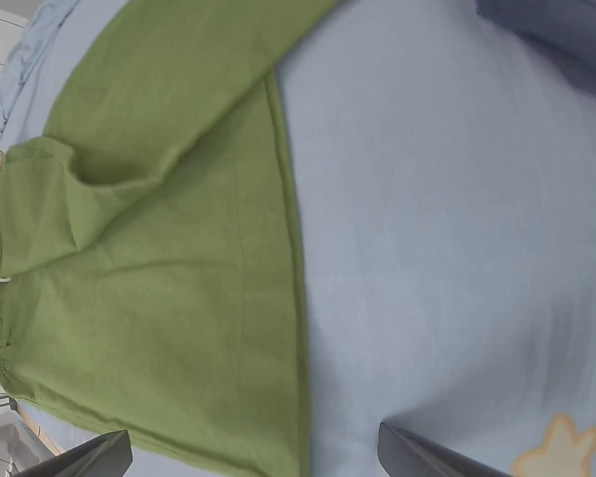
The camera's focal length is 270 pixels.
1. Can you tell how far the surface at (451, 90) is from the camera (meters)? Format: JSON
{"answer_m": 0.090}
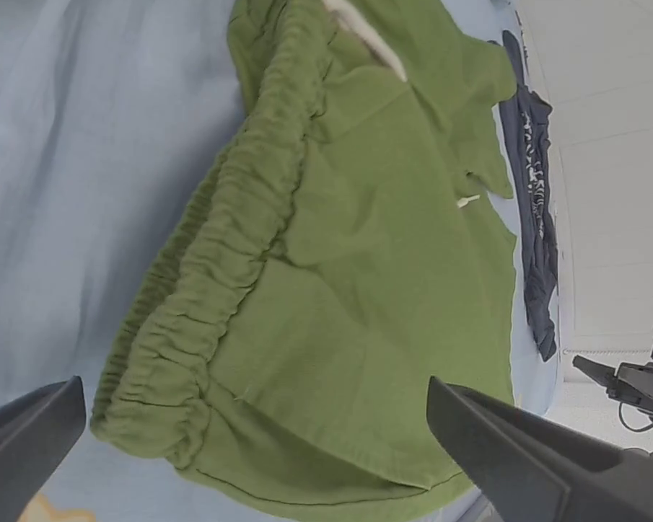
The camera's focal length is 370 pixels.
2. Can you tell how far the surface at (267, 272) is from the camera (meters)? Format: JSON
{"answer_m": 0.120}
